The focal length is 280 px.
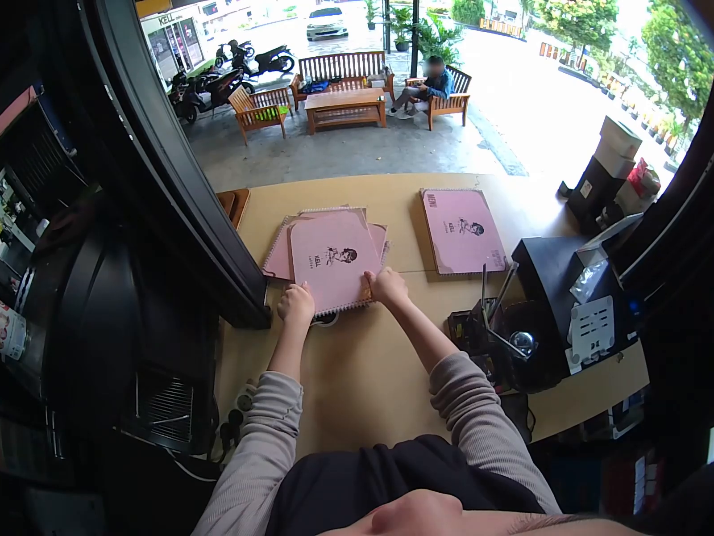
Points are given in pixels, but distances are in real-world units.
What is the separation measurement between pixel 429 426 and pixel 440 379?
0.18 m

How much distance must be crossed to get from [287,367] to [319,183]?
2.117 ft

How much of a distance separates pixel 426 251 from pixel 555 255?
1.218 ft

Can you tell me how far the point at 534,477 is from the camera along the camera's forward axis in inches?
7.27

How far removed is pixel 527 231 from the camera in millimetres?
753

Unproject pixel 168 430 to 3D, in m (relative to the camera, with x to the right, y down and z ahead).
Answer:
(-0.410, 0.349, 0.410)

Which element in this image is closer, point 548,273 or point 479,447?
point 479,447

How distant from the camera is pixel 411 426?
501 mm

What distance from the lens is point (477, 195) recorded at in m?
0.80

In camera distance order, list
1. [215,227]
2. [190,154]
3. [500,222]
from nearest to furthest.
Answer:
[190,154] → [215,227] → [500,222]

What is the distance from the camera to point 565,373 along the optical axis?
446 millimetres

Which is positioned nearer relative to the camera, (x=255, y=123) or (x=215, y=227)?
(x=215, y=227)

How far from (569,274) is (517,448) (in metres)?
0.55

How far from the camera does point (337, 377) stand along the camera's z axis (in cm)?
56.7

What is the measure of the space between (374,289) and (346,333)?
0.13 metres

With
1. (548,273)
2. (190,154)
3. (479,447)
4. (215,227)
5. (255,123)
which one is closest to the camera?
(479,447)

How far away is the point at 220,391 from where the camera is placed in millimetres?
536

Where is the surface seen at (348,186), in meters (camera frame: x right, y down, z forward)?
(-0.028, -0.276, 0.904)

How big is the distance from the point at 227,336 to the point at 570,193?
1.27 meters

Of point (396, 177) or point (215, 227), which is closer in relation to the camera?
point (215, 227)

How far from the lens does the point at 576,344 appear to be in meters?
0.45

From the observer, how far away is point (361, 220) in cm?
74.0

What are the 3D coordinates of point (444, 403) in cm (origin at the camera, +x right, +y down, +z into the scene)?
(14.1, 21.6, 38.4)
